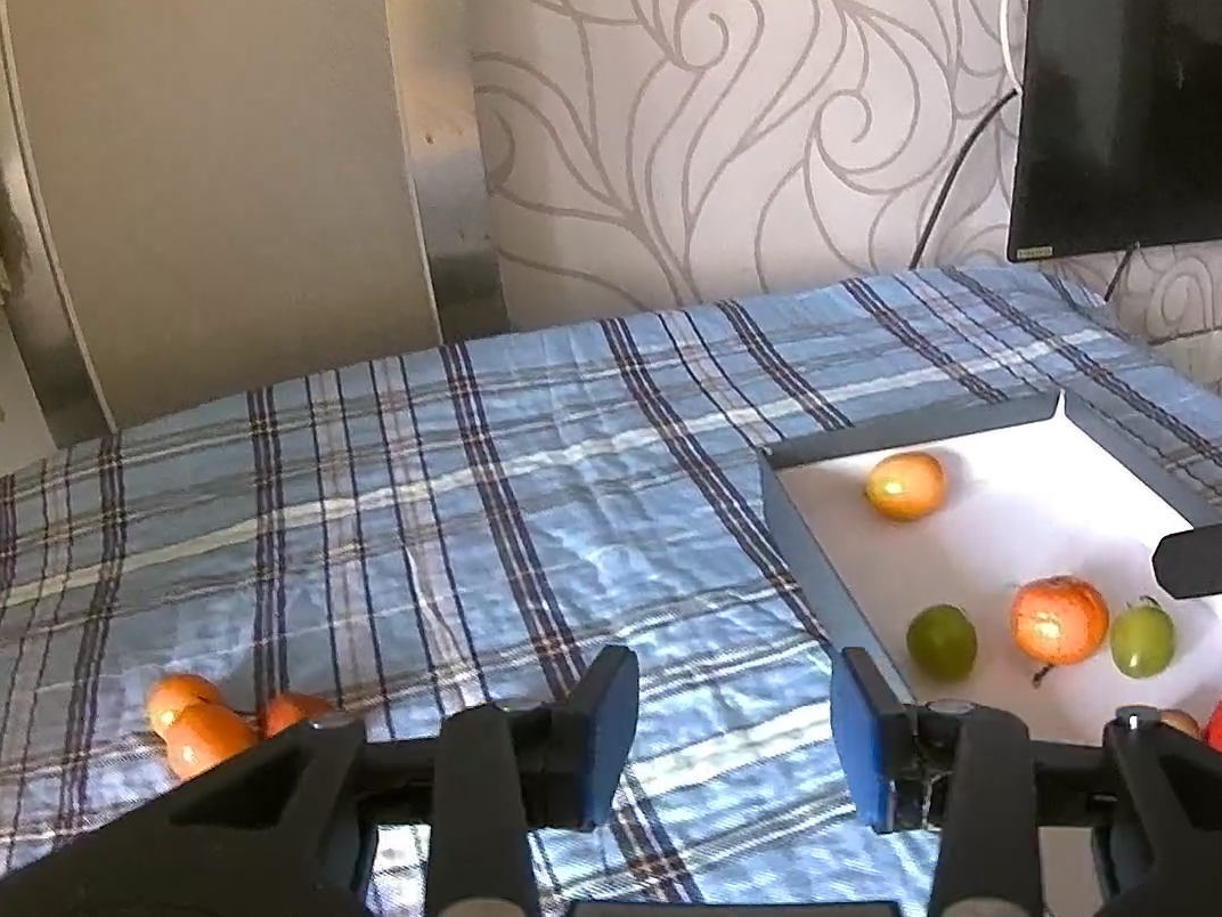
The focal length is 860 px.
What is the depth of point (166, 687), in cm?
28.3
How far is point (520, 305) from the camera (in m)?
0.685
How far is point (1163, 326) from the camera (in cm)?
99.3
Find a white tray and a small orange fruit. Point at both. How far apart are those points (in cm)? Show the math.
White tray: pixel (1044, 496), depth ~ 41.4 cm
Small orange fruit: pixel (905, 486), depth ~ 39.2 cm
Offset in the image plane ~ 7.8 cm
Depth offset = 41.4 - 39.2 = 2.2 cm
Distance = sqrt(offset in the image plane**2 + depth offset**2) = sqrt(7.8**2 + 2.2**2) = 8.1 cm
